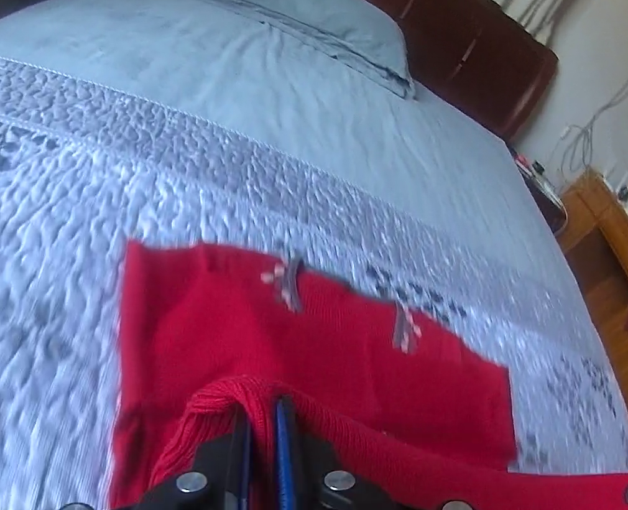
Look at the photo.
Input: How far is the surface at (481, 63) from where the picture was taken? (in centimetres)
Output: approx. 151 cm
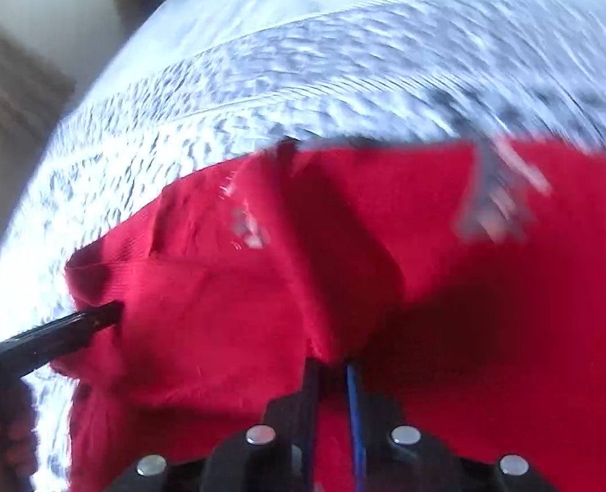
Input: How far is the surface at (34, 338) from where the picture was taken? (in centimetres)
Output: approx. 18 cm
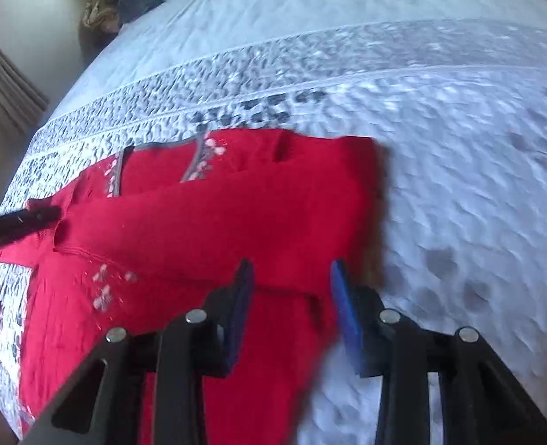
Input: How far is the surface at (441, 223) from where the picture was taken? (in centimetres)
Output: approx. 17 cm
